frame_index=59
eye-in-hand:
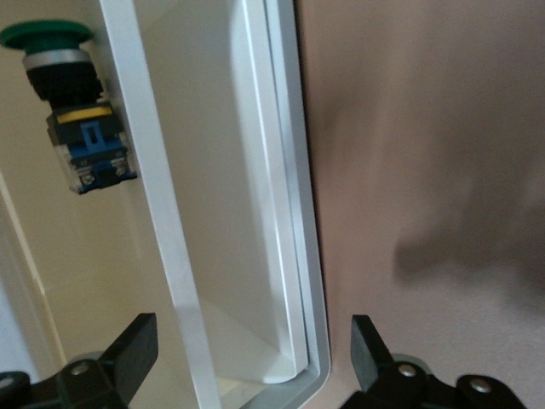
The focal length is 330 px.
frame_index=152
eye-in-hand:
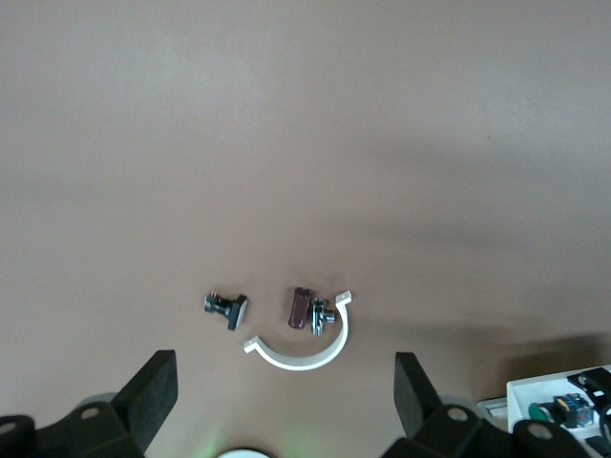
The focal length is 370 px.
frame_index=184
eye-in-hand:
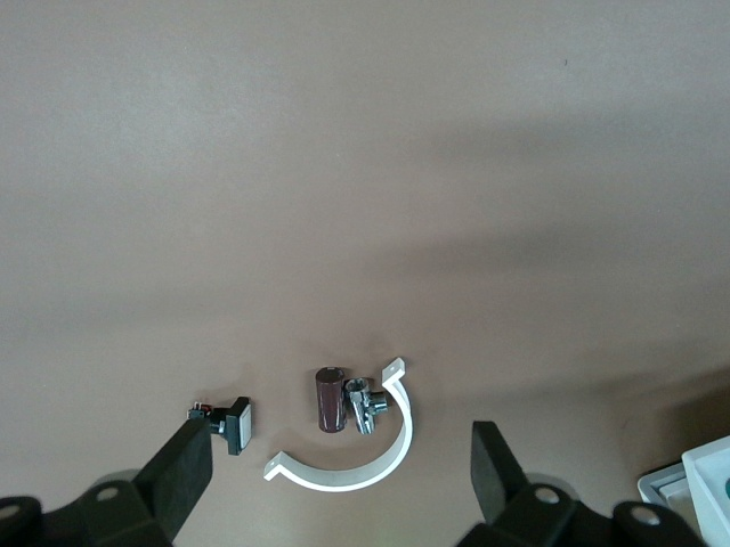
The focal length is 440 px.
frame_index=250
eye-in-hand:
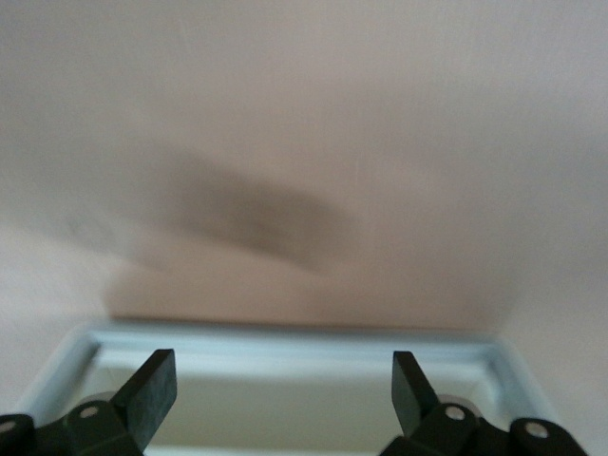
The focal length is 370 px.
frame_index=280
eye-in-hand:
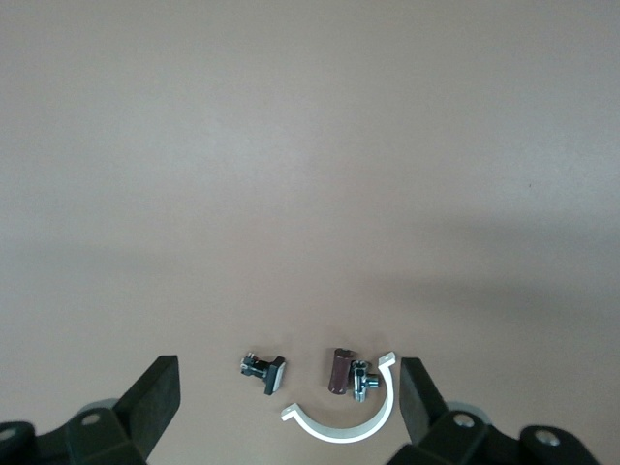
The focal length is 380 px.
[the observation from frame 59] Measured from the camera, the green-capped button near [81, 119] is 153 mm away.
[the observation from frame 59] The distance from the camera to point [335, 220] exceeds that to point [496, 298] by 59 mm.
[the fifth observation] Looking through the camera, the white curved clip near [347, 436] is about 573 mm away.
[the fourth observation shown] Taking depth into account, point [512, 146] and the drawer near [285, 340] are 171 mm apart.
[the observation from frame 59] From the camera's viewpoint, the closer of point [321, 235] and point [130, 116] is point [130, 116].
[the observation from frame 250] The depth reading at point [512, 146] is 172 mm.
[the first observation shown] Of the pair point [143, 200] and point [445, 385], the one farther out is point [143, 200].
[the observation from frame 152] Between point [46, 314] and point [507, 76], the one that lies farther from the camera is point [46, 314].
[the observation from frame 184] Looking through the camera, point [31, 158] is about 378 mm away.
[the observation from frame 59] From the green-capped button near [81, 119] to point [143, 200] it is 48 mm.
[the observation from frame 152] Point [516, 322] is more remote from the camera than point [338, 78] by 116 mm.
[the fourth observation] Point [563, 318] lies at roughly 233 mm from the camera.
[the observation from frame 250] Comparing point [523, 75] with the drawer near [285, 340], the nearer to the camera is point [523, 75].
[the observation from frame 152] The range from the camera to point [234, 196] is 548 mm.
